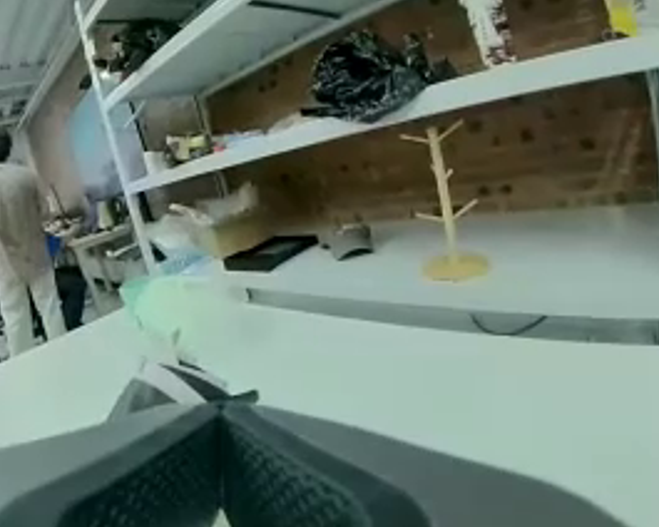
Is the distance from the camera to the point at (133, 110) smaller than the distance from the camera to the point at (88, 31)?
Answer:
no
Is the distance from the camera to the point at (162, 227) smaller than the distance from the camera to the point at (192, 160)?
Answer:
no
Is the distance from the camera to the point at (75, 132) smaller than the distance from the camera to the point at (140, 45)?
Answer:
no
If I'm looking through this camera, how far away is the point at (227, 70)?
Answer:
roughly 1.59 metres
